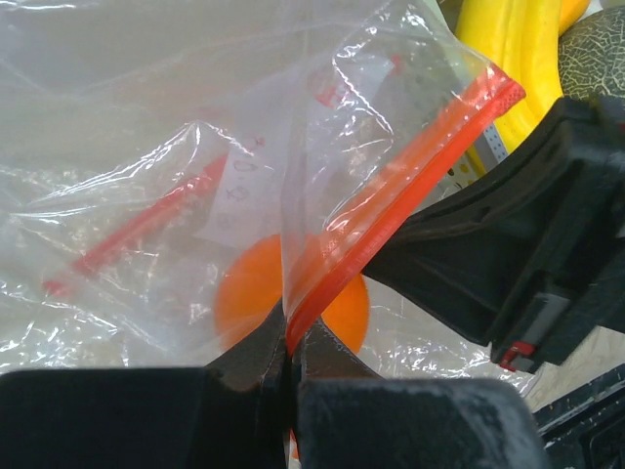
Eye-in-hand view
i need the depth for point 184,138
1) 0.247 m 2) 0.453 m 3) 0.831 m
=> 1
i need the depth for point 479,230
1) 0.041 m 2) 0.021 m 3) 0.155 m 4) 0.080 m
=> 3
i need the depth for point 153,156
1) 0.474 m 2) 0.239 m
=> 2
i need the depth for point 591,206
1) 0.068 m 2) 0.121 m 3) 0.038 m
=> 2
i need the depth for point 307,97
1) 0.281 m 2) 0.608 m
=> 1
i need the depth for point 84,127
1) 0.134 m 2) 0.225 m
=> 2
